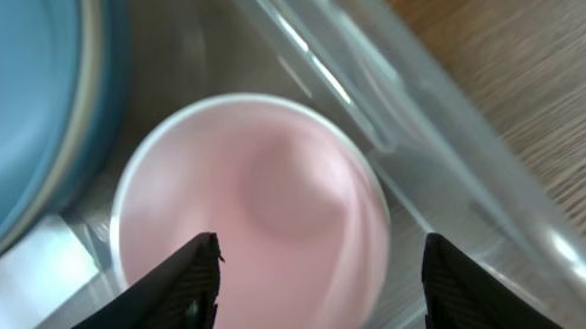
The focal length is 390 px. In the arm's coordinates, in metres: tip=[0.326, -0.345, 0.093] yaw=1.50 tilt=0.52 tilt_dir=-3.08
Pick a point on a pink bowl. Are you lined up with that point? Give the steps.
Pink bowl: at (247, 172)
Spot straight below the gripper: (334, 201)
Error right in the image ~ -0.037 m
Error up in the image ~ 0.013 m
Image right, in the arm's axes = (cos(yaw), sin(yaw)) = (cos(1.50), sin(1.50)) = (0.071, 0.997)
Image up, in the arm's axes = (-sin(yaw), cos(yaw)) = (-0.997, 0.071)
Move = error right * image right + error up * image up = -0.037 * (0.071, 0.997) + 0.013 * (-0.997, 0.071) = (-0.016, -0.036) m
Goal = tip + move = (0.326, -0.345) + (-0.016, -0.036) = (0.310, -0.381) m
Distance to move = sqrt((-0.016)**2 + (-0.036)**2) = 0.039 m
Lined up (within 0.02 m)? 0.039 >= 0.02, so no
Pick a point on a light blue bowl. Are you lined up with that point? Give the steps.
Light blue bowl: at (32, 59)
Spot straight below the gripper: (334, 201)
Error right in the image ~ -0.140 m
Error up in the image ~ 0.062 m
Image right, in the arm's axes = (cos(yaw), sin(yaw)) = (cos(1.50), sin(1.50)) = (0.071, 0.997)
Image up, in the arm's axes = (-sin(yaw), cos(yaw)) = (-0.997, 0.071)
Move = error right * image right + error up * image up = -0.140 * (0.071, 0.997) + 0.062 * (-0.997, 0.071) = (-0.072, -0.135) m
Goal = tip + move = (0.326, -0.345) + (-0.072, -0.135) = (0.254, -0.480) m
Distance to move = sqrt((-0.072)**2 + (-0.135)**2) = 0.153 m
Lined up (within 0.02 m)? 0.153 >= 0.02, so no
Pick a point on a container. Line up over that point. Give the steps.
Container: at (276, 20)
Spot straight below the gripper: (334, 201)
Error right in the image ~ -0.031 m
Error up in the image ~ 0.088 m
Image right, in the arm's axes = (cos(yaw), sin(yaw)) = (cos(1.50), sin(1.50)) = (0.071, 0.997)
Image up, in the arm's axes = (-sin(yaw), cos(yaw)) = (-0.997, 0.071)
Move = error right * image right + error up * image up = -0.031 * (0.071, 0.997) + 0.088 * (-0.997, 0.071) = (-0.090, -0.025) m
Goal = tip + move = (0.326, -0.345) + (-0.090, -0.025) = (0.236, -0.370) m
Distance to move = sqrt((-0.090)**2 + (-0.025)**2) = 0.093 m
Lined up already (within 0.02 m)? 0.093 >= 0.02, so no
